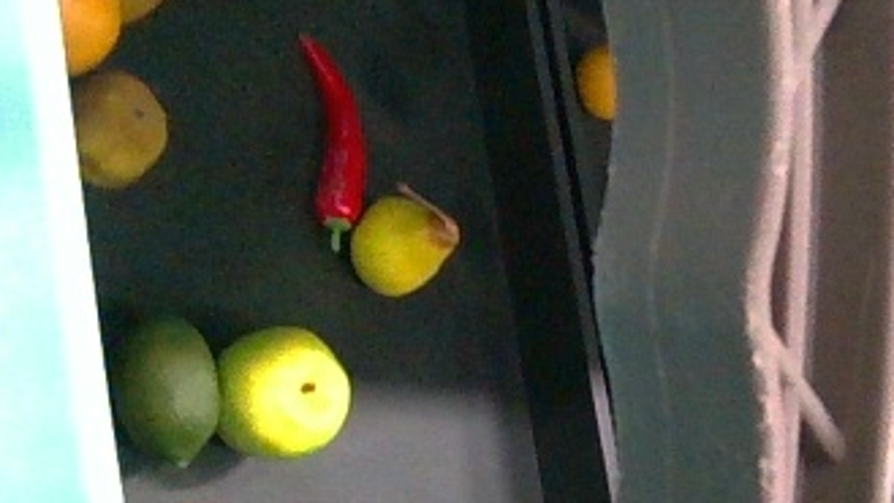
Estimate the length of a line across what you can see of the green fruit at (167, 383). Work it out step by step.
Real size ~ 8.0 cm
Edges: (167, 316), (167, 463)
Apparent size = 463 - 316 = 147 px
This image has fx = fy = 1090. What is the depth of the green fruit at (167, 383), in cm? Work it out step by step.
Distance from the camera = focal length * real size / apparent size = 1090 * 8.0 / 147 = 59.3 cm
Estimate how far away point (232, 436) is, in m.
0.631
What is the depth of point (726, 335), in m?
0.064
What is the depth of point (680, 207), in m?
0.067
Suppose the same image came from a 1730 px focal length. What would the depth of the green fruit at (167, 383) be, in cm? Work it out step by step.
Distance from the camera = focal length * real size / apparent size = 1730 * 8.0 / 147 = 94.1 cm
